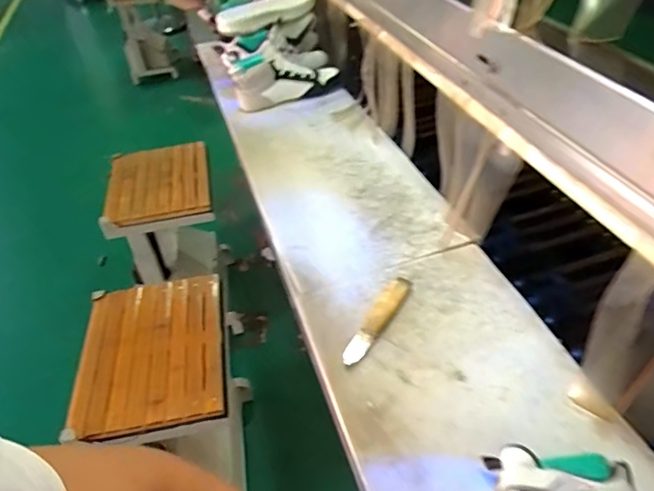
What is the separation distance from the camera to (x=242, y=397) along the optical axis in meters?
1.510

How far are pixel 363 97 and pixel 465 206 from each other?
0.473m

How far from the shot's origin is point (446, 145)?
849 millimetres

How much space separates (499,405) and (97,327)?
829 mm

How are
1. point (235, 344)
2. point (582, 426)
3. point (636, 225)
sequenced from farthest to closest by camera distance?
point (235, 344) → point (582, 426) → point (636, 225)

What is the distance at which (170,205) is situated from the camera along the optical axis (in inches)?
58.03

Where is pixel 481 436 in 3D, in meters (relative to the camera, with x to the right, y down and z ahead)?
(0.170, 0.211, 0.575)

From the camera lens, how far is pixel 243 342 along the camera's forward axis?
5.554 feet

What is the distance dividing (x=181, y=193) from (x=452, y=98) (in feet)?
2.991

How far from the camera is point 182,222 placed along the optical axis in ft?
4.732

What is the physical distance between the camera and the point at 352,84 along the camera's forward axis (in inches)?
52.28

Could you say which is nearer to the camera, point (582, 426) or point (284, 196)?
point (582, 426)

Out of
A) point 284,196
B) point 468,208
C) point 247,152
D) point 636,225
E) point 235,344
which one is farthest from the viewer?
point 235,344

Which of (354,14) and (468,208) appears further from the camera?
(354,14)

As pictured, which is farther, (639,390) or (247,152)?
(247,152)

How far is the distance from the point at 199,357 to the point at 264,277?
2.979 feet

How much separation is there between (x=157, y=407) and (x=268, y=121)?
681mm

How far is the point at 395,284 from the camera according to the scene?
0.766m

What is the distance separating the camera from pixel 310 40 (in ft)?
4.613

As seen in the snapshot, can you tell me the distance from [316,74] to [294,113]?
0.120 meters

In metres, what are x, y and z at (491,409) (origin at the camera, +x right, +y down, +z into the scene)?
(0.190, 0.188, 0.599)

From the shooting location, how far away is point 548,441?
56.9 centimetres

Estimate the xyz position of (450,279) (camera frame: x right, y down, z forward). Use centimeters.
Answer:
(18.2, 5.1, 77.0)
